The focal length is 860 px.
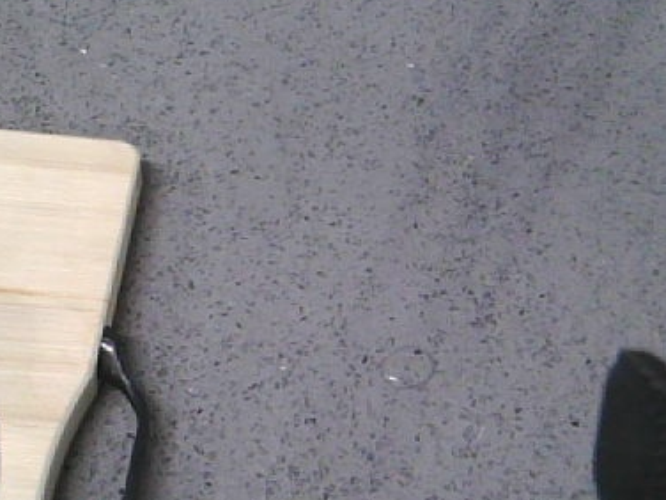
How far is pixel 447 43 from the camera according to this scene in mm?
421

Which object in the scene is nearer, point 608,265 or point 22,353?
point 22,353

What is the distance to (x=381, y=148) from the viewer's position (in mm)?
378

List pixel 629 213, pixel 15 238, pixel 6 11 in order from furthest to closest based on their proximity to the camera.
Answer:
pixel 6 11 > pixel 629 213 > pixel 15 238

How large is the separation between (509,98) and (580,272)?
9.6 centimetres

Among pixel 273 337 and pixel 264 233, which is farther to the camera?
pixel 264 233

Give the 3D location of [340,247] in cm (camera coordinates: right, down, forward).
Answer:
(0.3, -0.1, 34.6)

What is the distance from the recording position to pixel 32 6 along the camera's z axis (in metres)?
0.41

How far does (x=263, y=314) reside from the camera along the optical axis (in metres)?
0.33

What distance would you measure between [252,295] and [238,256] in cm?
1.8

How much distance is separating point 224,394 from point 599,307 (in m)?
0.15

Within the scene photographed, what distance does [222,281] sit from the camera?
33.2 centimetres

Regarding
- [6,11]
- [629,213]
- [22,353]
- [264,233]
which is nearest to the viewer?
[22,353]

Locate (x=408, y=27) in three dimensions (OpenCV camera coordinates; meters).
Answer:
(0.037, -0.110, 0.425)

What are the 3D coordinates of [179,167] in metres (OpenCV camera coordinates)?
(-0.064, -0.034, 0.360)

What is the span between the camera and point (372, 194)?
0.36m

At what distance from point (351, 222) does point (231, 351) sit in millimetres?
75

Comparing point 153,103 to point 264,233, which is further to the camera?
point 153,103

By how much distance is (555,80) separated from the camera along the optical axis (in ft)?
1.36

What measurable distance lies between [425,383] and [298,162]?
0.11 metres

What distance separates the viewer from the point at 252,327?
0.32 metres

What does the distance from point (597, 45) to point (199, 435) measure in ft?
0.91

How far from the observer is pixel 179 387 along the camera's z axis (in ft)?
1.00
